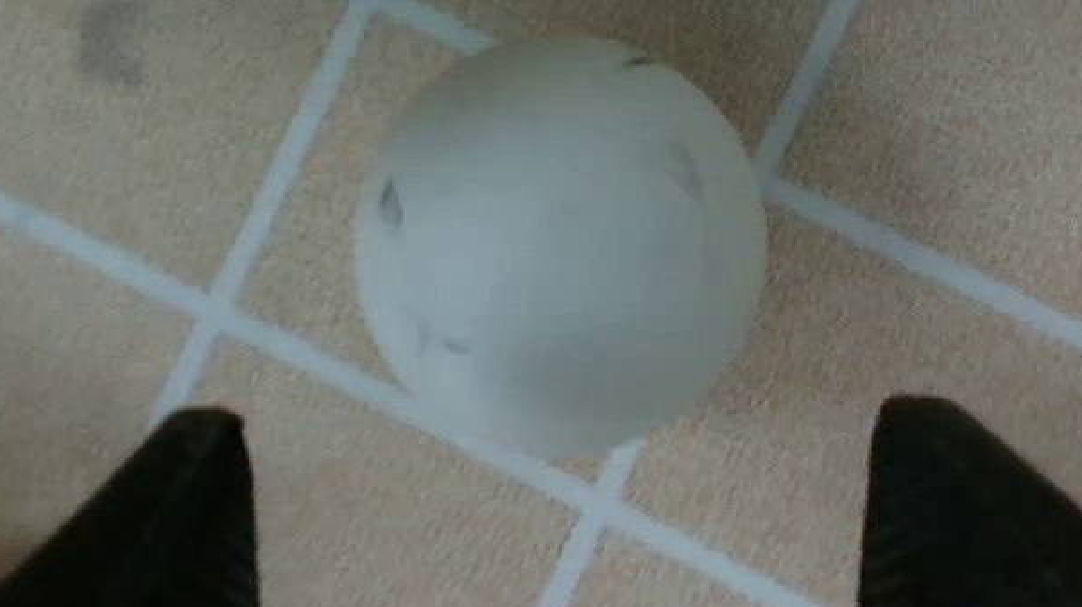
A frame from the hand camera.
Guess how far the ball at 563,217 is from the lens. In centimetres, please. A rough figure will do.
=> Maybe 14 cm.
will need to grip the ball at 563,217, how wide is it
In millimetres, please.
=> I'd estimate 38 mm.
